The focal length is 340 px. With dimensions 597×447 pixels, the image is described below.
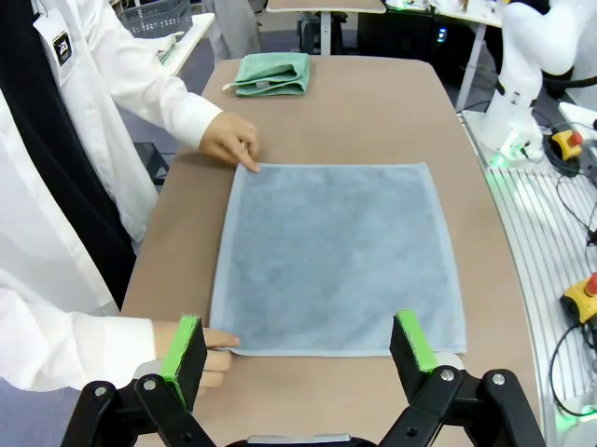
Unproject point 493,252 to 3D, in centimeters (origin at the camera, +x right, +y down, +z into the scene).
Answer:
(31.3, 3.6, 47.5)

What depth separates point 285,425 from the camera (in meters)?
0.355

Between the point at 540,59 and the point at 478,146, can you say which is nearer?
the point at 540,59

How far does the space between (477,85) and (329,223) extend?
2426 millimetres

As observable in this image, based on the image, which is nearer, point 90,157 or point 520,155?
point 90,157

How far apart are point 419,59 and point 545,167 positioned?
1214mm

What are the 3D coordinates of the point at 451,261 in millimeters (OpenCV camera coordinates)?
(231, 46, 471)

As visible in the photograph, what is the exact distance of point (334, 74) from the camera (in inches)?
30.82

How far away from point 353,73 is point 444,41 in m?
1.702

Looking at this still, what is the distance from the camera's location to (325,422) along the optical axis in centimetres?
35.4

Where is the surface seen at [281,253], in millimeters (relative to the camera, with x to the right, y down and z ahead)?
(-22, 34, 493)

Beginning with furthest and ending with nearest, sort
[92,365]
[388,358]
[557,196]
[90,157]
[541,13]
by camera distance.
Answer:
[557,196] → [541,13] → [90,157] → [388,358] → [92,365]

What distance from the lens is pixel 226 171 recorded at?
599mm

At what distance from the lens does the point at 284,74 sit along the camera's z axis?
0.736 meters

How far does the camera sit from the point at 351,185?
0.565 meters

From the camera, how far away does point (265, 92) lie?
2.421 feet

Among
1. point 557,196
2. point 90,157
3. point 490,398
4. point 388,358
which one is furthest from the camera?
point 557,196

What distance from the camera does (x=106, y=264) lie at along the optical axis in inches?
18.82

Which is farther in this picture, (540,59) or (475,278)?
(540,59)

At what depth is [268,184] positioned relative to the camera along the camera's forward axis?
57.2cm

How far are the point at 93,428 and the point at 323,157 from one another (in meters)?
0.580

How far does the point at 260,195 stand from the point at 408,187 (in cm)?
25.2

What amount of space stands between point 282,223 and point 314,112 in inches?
11.82
